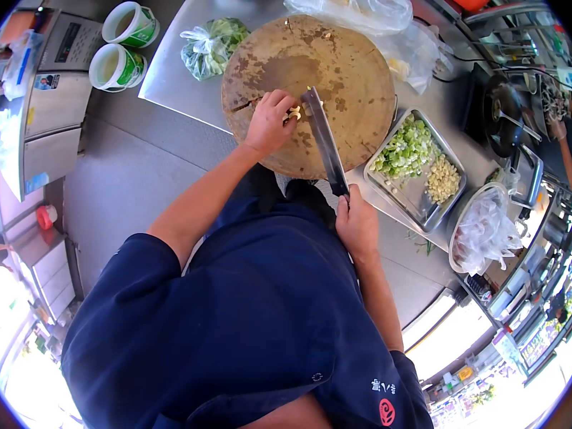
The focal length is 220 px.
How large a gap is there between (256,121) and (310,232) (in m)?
0.25

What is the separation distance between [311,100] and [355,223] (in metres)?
0.24

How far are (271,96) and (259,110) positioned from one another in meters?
0.04

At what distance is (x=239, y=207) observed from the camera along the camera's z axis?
476 millimetres

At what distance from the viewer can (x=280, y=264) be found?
27.3cm

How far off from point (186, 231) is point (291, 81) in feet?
1.27

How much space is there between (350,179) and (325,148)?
0.783 feet

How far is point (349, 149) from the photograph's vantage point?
49.7 cm

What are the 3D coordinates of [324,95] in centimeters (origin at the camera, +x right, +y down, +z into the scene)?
(9.1, -27.3, 45.0)

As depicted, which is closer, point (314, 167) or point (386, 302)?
point (386, 302)

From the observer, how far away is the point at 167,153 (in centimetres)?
131.8

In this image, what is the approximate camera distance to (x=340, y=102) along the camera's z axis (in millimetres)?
454

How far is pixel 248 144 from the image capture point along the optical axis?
0.42 meters

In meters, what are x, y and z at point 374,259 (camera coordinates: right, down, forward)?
(0.166, 0.084, 0.382)

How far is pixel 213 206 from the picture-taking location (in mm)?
366

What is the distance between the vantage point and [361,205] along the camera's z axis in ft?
1.26

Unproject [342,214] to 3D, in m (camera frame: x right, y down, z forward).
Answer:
(0.106, 0.001, 0.406)

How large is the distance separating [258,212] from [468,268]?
74.0cm

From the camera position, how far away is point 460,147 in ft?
1.87
